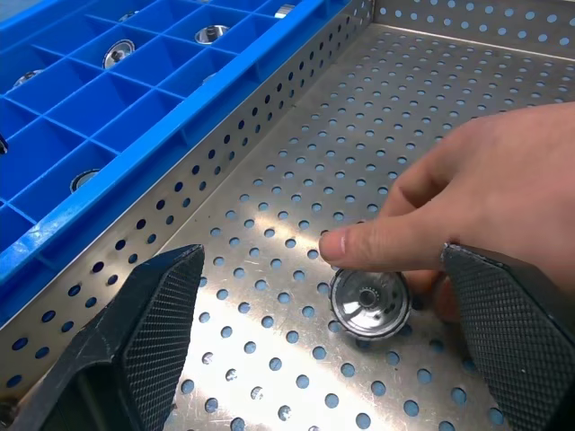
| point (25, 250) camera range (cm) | 16.3 |
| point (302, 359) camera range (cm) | 18.5 |
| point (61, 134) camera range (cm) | 24.9 |
